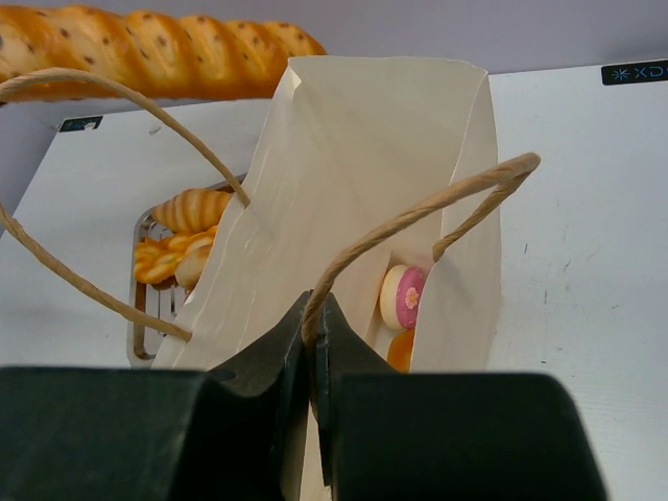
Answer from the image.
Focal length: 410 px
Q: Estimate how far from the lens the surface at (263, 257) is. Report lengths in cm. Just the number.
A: 23.8
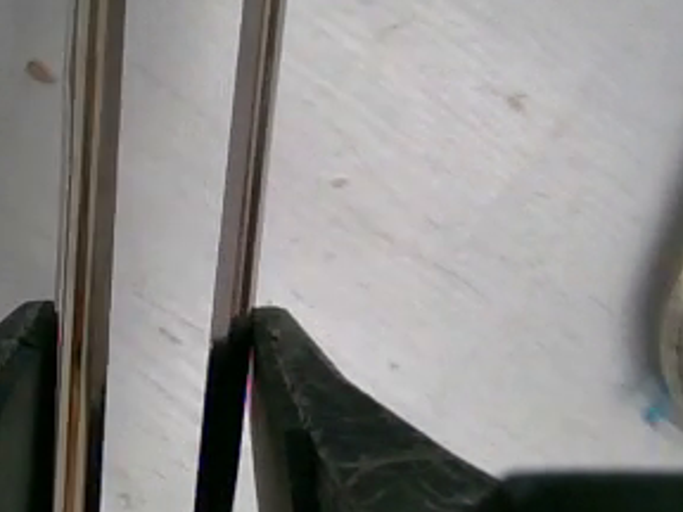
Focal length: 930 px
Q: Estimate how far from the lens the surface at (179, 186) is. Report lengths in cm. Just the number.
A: 20.8
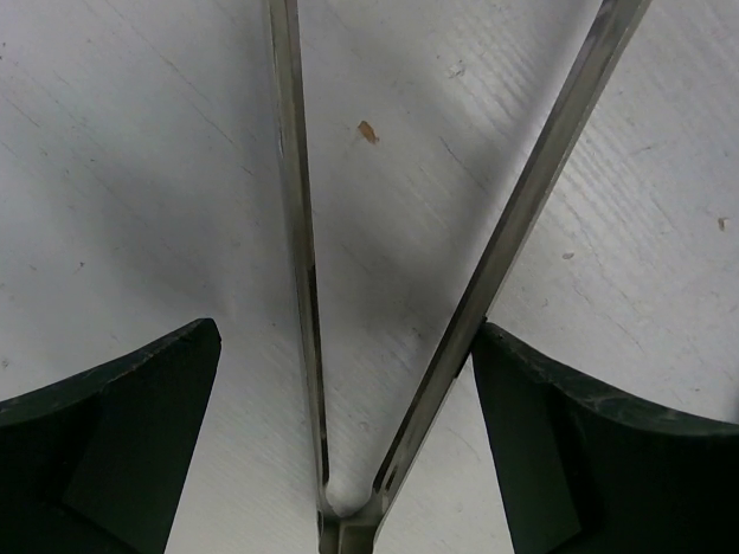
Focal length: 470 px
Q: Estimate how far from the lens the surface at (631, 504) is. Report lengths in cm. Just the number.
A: 6.4
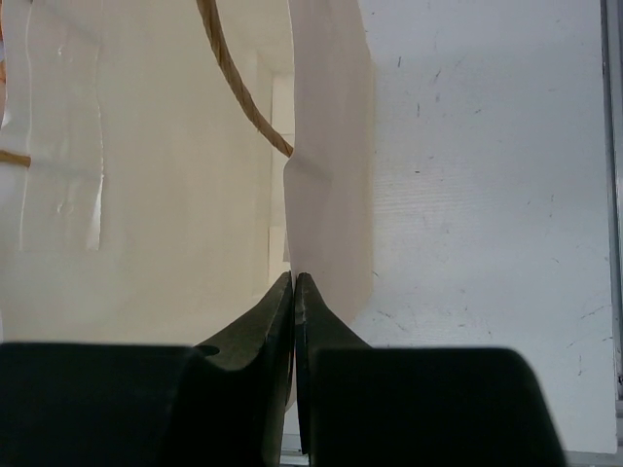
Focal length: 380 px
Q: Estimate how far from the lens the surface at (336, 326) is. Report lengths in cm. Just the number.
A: 9.1
